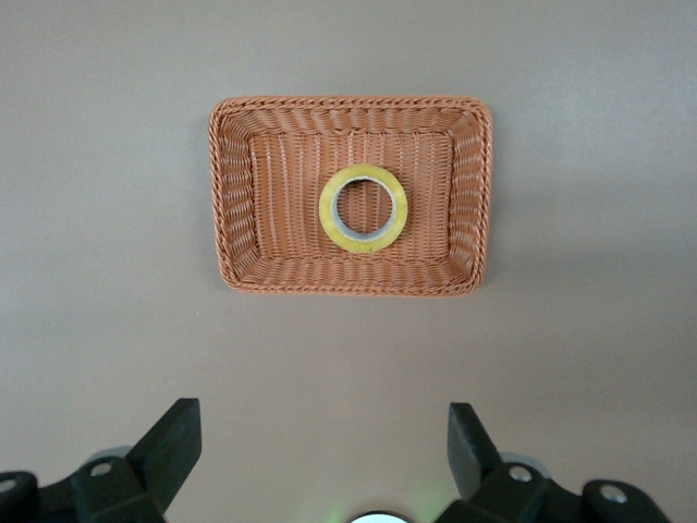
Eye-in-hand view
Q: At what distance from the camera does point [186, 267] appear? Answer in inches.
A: 24.4 in or so.
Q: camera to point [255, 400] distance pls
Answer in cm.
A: Roughly 66.3 cm from the viewpoint.
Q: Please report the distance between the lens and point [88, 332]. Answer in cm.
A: It's roughly 65.1 cm from the lens.
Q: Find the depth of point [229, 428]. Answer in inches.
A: 26.6 in from the camera.
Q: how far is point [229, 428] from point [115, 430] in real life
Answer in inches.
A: I get 7.5 in.
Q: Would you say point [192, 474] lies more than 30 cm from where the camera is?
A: yes
